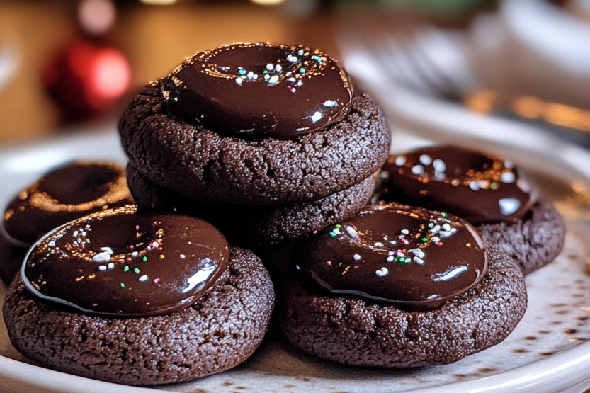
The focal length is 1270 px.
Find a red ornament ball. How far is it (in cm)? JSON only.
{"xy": [87, 77], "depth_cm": 53.7}
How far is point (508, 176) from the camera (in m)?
0.348
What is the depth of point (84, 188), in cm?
34.6
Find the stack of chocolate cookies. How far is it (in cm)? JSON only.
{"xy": [265, 200], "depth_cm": 30.7}
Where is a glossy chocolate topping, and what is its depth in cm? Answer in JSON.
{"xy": [127, 262], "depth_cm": 29.2}
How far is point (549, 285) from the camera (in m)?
0.335
